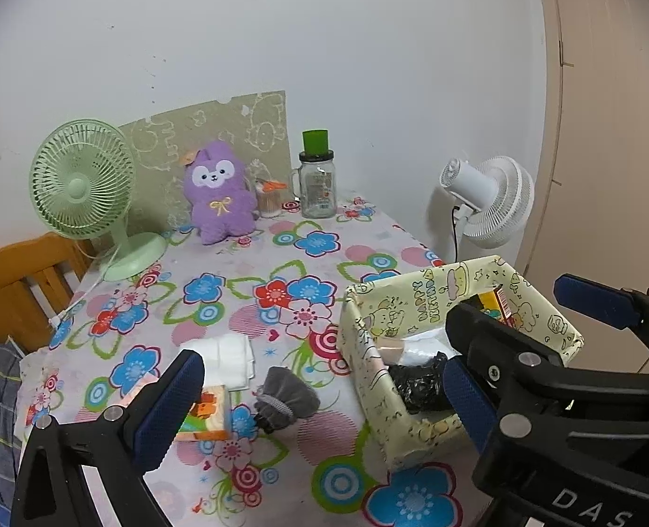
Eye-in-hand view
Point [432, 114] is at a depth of 72.5 centimetres.
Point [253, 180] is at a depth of 66.7 centimetres.
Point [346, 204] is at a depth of 67.7 centimetres.
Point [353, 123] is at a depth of 67.5 centimetres.
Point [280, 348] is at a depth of 33.1 centimetres.
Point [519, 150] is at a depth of 89.8 centimetres.
